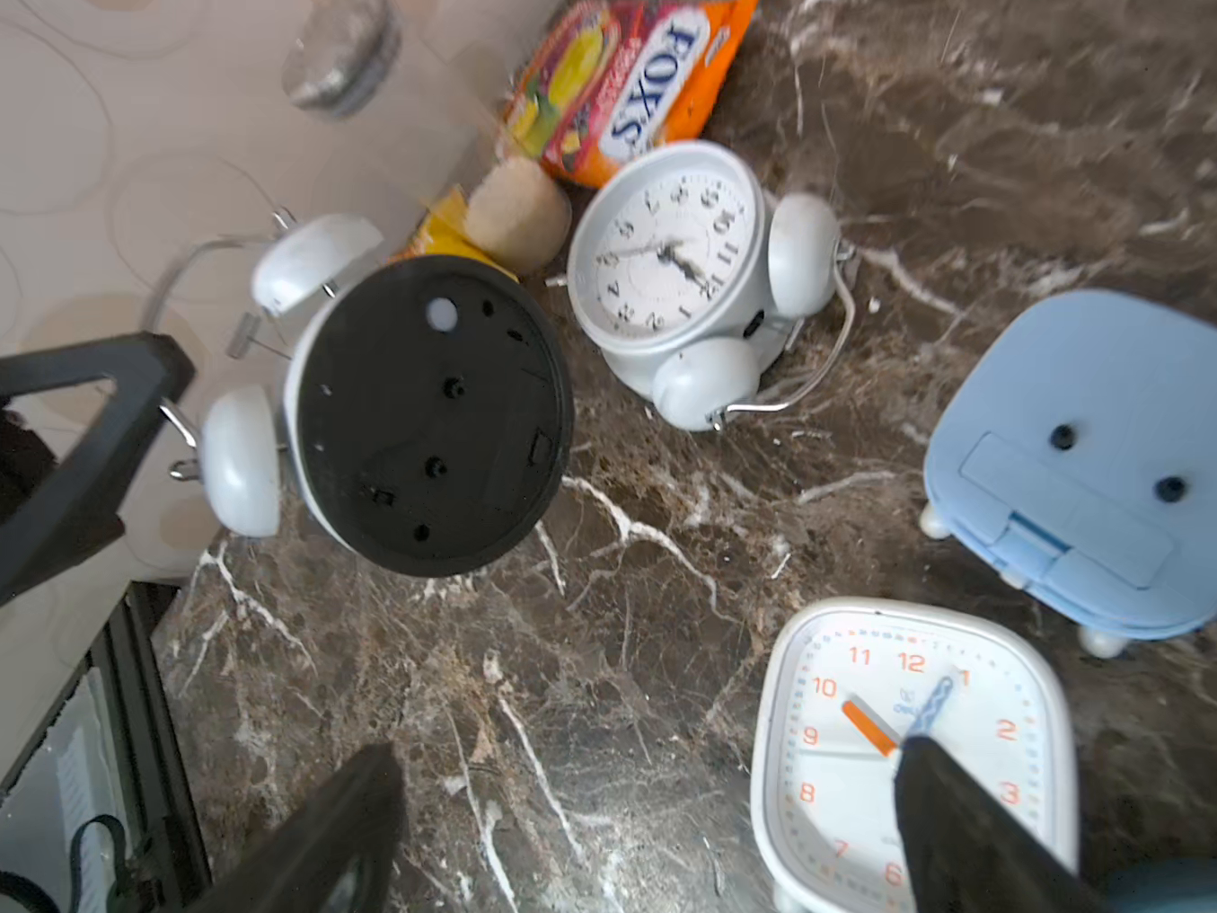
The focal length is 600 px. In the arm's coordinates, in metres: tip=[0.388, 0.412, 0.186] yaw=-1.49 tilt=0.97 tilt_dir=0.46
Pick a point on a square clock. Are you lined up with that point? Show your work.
Square clock: pixel (839, 764)
Going straight down, the gripper lands at: (836, 740)
Error right in the image ≈ -0.001 m
Error up in the image ≈ -0.007 m
Image right, in the arm's axes = (cos(yaw), sin(yaw)) = (cos(-1.49), sin(-1.49)) = (0.081, -0.997)
Image up, in the arm's axes = (-sin(yaw), cos(yaw)) = (0.997, 0.081)
Move = error right × image right + error up × image up = -0.001 × (0.081, -0.997) + (-0.007) × (0.997, 0.081) = (-0.007, 0.000) m
New position = tip + move = (0.388, 0.412) + (-0.007, 0.000) = (0.381, 0.412) m
Length of the move = √((-0.007)² + 0.000²) = 0.007 m
Lined up (within 0.02 m)? 0.007 < 0.02, so yes
